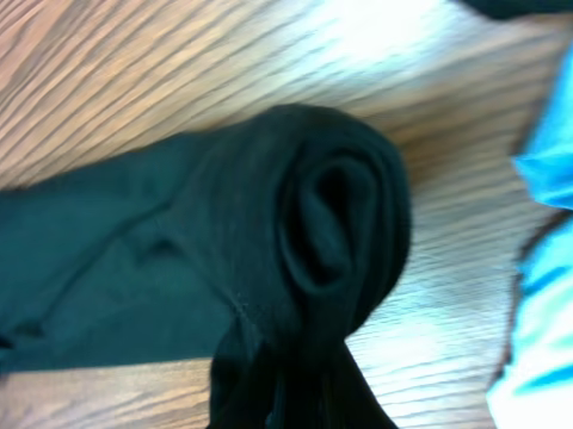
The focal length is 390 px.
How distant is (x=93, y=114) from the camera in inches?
9.91

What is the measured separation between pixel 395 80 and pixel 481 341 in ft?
0.507

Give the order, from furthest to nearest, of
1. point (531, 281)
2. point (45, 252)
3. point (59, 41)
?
point (45, 252), point (59, 41), point (531, 281)

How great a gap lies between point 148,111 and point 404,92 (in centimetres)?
15.0

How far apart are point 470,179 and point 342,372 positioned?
0.150m

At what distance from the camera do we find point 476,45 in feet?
0.545

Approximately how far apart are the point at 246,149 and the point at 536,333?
0.587 feet

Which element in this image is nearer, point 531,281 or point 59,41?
point 531,281

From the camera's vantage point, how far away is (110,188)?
257 millimetres

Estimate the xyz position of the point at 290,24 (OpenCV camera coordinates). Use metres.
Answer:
(0.002, -0.094, 0.190)

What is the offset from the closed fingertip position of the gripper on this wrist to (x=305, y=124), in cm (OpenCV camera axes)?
(0.6, -7.9, 9.5)

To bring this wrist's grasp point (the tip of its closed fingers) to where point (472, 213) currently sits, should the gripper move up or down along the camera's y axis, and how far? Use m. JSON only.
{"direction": "up", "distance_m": 0.035}

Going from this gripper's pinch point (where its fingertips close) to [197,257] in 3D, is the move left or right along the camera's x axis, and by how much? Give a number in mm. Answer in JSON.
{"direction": "left", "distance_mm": 60}

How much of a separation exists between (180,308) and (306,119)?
0.546 ft

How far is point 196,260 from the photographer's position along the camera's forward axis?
25.3 centimetres

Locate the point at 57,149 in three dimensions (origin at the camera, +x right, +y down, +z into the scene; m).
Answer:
(-0.158, -0.045, 0.273)

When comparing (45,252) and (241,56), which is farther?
(45,252)

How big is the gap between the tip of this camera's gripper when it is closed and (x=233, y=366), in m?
0.206

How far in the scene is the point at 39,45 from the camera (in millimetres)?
246

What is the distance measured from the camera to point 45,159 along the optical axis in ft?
0.920

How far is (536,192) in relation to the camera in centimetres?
17.5

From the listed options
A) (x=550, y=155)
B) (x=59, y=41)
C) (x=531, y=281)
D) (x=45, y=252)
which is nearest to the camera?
(x=550, y=155)

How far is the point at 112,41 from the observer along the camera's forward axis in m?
0.227

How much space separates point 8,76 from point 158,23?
0.126 metres

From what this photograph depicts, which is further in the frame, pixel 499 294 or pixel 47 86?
pixel 47 86

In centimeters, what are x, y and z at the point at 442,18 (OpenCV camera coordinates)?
(6.9, -8.7, 16.7)

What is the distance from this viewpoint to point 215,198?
21.5cm
